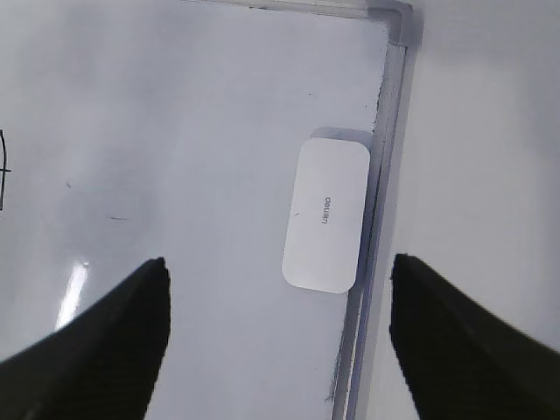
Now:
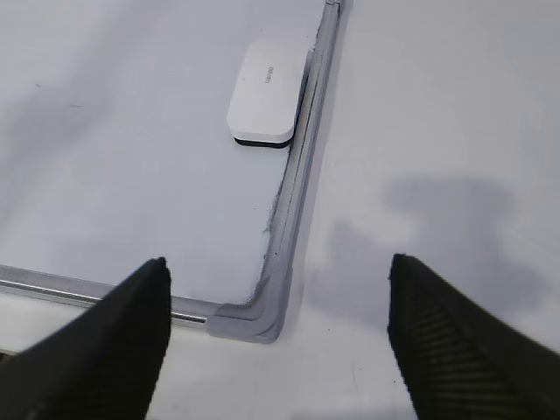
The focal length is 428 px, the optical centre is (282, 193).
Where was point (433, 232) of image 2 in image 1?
hidden
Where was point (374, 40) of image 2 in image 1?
[449, 105]
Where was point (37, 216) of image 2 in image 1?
hidden
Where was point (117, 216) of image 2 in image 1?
[182, 367]
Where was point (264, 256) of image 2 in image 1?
out of view
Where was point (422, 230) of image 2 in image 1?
hidden
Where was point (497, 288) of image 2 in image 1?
out of view
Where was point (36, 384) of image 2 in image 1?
on the gripper
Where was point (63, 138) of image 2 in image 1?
[113, 264]
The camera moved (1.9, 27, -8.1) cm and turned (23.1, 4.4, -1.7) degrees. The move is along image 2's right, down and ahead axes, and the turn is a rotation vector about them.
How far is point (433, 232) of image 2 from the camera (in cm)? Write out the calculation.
In image 1: hidden, so can't triangulate
Depth by eye ≈ 35.8 cm
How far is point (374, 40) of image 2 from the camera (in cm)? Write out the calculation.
In image 1: (449, 105)
Lens distortion: small
Without the rotation = (449, 105) rotated by (-23.1, -4.4, 1.7) degrees = (412, 284)
Disparity in y = 284 - 40 = 244 px
Pixels from centre = 284 - 193 = 91 px
Depth = (focal length · move down - pixels from centre · move ahead) / disparity = (428 · 27 - 91 · (-8.1)) / 244 = (11556 - (-737.1)) / 244 = 12293.1 / 244 = 50.4 cm
